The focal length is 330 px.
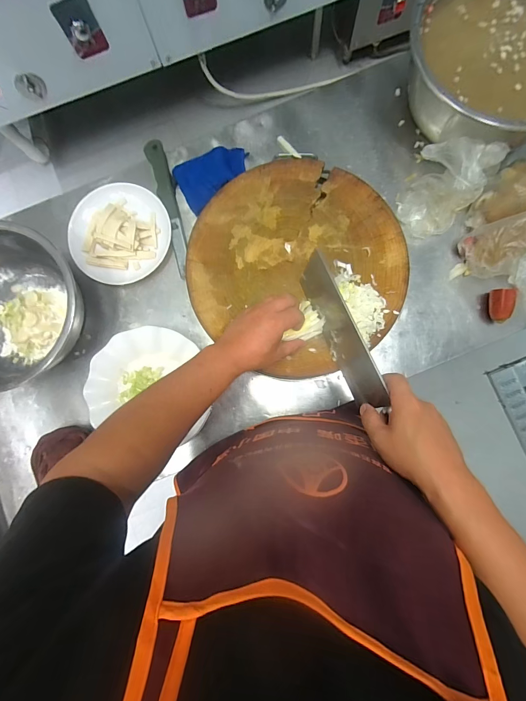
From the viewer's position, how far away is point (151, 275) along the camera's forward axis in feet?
2.085

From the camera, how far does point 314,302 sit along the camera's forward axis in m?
0.524

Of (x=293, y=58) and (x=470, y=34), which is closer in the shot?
(x=470, y=34)

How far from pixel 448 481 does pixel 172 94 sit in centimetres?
191.2

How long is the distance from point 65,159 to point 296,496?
1.894m

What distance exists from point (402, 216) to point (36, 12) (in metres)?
1.146

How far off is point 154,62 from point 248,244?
108.3 centimetres

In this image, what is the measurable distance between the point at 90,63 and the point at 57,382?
1076 mm

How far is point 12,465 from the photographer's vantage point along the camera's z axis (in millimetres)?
622

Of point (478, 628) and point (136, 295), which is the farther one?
point (136, 295)

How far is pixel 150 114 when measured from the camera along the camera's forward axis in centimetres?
158.3

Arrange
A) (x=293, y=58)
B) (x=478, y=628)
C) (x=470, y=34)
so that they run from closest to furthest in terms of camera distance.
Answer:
(x=478, y=628), (x=470, y=34), (x=293, y=58)

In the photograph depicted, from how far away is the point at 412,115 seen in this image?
2.090 feet

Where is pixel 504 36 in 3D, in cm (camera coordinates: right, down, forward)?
(41.6, -54.2, 56.5)

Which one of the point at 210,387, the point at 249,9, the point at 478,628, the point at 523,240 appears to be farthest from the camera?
the point at 249,9

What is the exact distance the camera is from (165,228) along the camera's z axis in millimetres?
630

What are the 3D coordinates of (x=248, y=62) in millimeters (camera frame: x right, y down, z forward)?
(-59, -1199, 1362)

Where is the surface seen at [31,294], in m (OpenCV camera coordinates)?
(-0.447, -0.109, 0.631)

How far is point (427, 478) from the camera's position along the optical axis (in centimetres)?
32.5

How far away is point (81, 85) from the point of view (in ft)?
3.613

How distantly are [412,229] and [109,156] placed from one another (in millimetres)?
1632

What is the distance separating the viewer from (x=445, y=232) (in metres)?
0.615

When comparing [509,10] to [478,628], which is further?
[509,10]
